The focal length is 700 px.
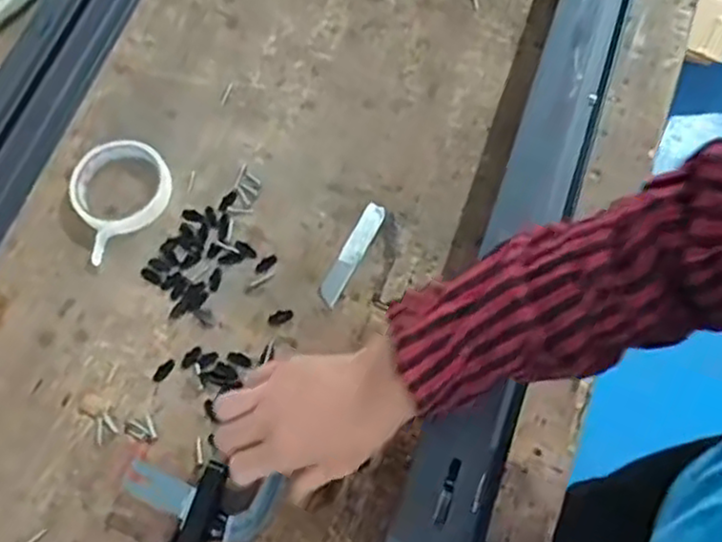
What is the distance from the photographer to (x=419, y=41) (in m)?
0.728

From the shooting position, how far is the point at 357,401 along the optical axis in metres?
0.458

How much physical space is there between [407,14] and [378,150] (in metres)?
0.167

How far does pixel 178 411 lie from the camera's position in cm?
59.8

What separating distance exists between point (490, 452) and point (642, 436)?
0.281 meters

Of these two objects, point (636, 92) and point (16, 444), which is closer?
point (16, 444)

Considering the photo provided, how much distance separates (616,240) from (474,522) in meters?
0.259

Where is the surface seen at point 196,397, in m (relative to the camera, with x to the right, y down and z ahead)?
(-0.141, 0.108, 0.601)

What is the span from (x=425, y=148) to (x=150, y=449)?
37.2 centimetres

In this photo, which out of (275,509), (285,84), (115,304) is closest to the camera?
(275,509)

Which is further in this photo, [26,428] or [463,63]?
[463,63]

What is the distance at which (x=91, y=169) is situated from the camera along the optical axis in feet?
2.222

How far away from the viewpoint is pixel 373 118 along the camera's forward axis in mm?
693

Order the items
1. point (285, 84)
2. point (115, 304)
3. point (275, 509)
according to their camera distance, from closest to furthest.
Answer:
1. point (275, 509)
2. point (115, 304)
3. point (285, 84)

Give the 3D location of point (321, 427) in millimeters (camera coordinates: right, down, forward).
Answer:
(-26, 104, 466)

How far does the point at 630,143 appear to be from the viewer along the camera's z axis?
66.7 cm

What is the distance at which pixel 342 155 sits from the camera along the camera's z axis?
0.685 meters

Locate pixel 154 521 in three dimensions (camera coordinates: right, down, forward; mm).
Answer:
(-167, 202, 565)

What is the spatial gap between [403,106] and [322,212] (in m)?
0.138

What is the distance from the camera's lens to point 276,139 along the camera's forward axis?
697mm

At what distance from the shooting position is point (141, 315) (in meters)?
0.627

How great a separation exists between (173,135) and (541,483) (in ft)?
1.532

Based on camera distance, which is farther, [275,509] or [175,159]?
[175,159]
